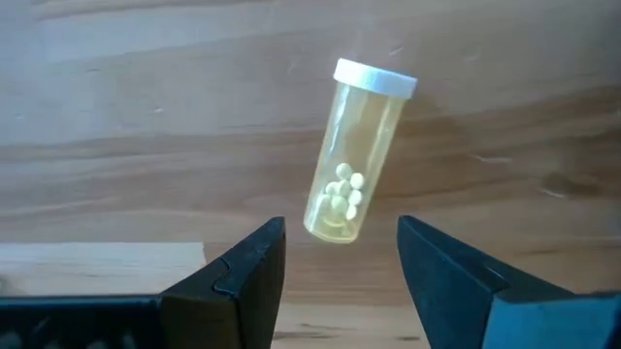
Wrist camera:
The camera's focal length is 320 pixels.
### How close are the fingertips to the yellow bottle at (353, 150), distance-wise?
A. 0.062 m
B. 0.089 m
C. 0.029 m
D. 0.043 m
C.

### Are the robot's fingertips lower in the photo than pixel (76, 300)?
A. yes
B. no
B.

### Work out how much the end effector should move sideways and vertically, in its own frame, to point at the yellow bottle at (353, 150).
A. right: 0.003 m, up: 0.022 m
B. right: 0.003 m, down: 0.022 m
A.

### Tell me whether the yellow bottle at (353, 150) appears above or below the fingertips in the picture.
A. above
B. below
A.

